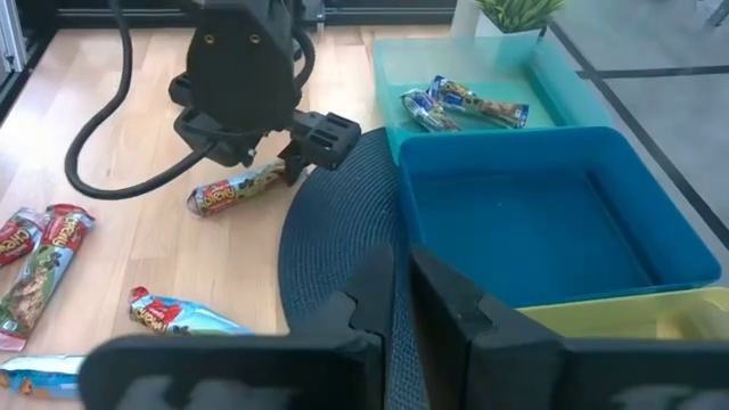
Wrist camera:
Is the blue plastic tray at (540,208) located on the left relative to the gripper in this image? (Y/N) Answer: N.
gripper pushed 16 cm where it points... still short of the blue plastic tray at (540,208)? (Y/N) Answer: Y.
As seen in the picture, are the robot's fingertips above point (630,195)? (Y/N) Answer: N.
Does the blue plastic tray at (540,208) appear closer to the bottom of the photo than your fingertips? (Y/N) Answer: N.
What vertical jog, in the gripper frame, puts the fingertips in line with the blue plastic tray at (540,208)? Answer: Down: 10.4 cm.
